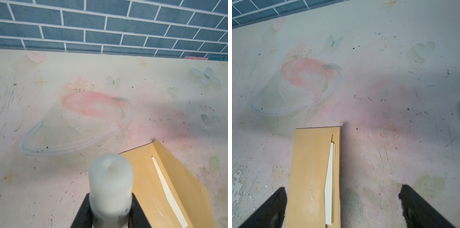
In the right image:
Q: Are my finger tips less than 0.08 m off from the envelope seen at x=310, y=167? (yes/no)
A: No.
